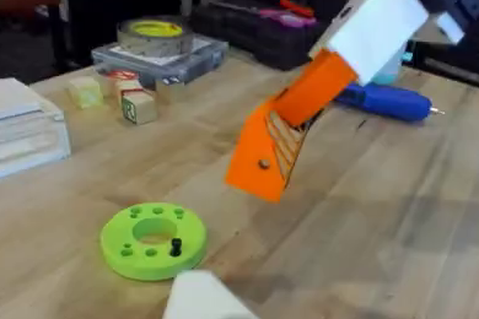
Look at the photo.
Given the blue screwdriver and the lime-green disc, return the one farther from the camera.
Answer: the blue screwdriver
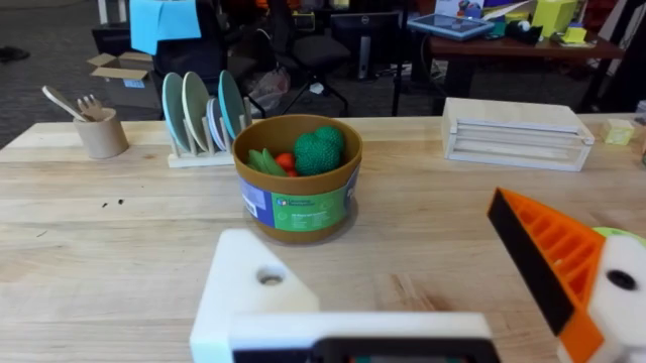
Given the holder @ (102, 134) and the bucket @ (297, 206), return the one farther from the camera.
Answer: the holder
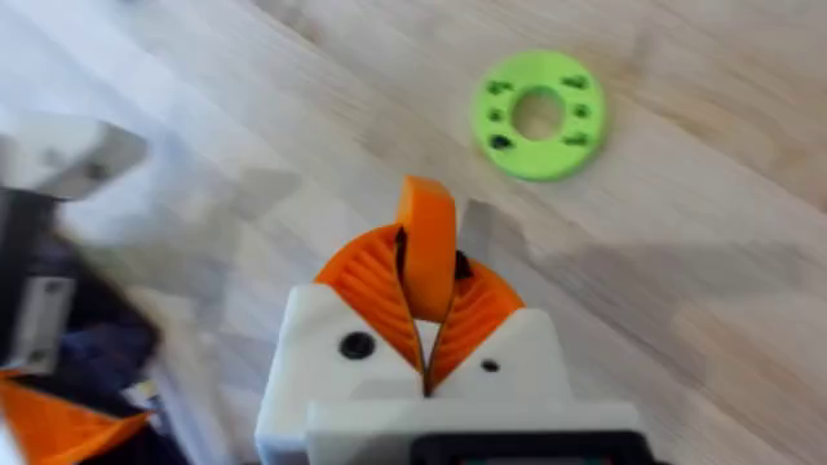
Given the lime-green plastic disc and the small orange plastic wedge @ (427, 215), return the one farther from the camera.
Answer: the lime-green plastic disc
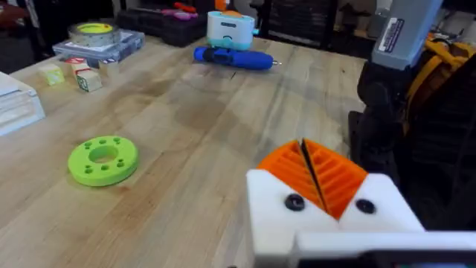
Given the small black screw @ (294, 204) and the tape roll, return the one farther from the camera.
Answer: the tape roll
